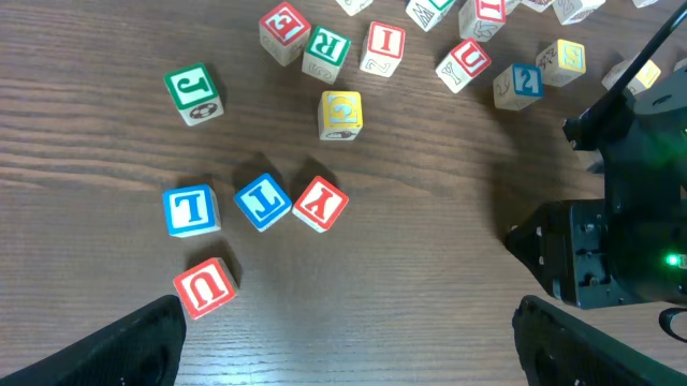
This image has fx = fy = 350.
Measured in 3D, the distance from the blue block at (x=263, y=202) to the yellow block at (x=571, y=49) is 0.317 m.
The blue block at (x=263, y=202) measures 0.030 m across.
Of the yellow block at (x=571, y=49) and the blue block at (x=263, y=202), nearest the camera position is the blue block.
